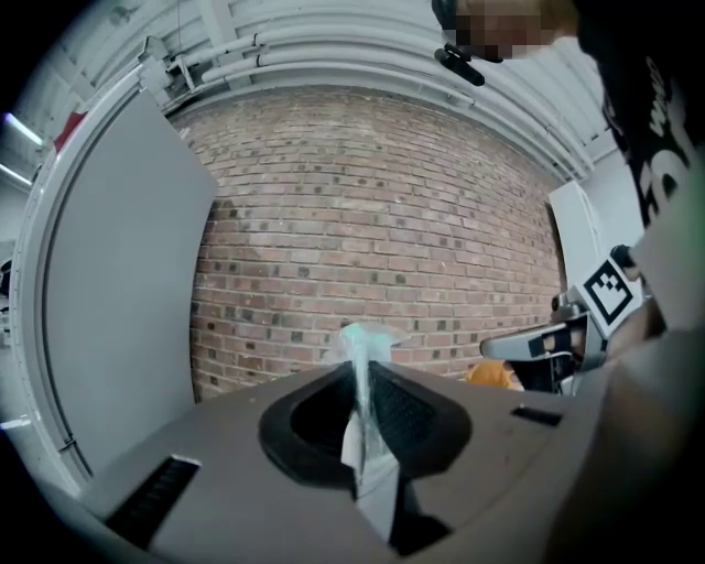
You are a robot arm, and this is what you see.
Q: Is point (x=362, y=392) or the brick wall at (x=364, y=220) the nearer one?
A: Point (x=362, y=392) is the nearer one.
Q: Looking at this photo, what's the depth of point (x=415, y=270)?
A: Looks like 62.5 cm.
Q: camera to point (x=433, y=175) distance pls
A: The camera is 69.5 cm from point (x=433, y=175).
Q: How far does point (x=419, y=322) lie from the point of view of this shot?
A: Depth: 60.3 cm.
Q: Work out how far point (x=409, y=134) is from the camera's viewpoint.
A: Estimated at 72.3 cm.
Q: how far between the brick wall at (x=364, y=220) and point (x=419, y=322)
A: It comes to 44.8 cm.
